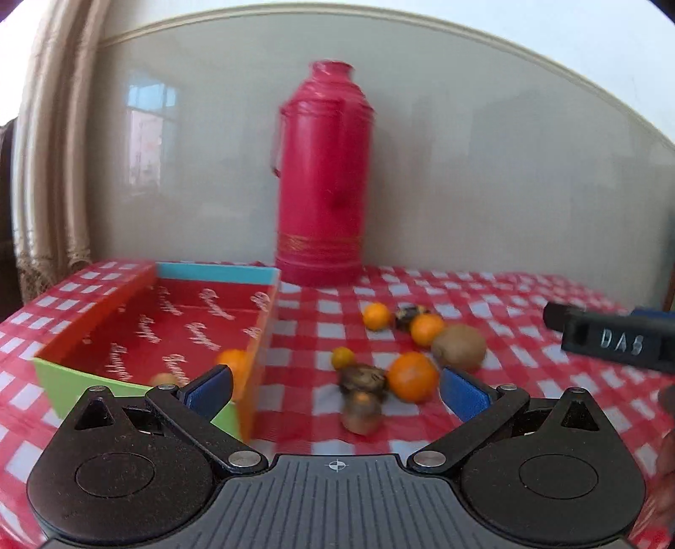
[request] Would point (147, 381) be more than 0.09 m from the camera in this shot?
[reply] yes
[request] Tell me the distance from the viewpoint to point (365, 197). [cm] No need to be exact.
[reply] It's 49 cm away.
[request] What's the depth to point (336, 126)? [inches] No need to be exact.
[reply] About 16 in.
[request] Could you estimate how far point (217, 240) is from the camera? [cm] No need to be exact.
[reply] Around 61 cm.
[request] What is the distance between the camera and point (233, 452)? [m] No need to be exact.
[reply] About 0.06 m from the camera.
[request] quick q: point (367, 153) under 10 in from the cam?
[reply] no
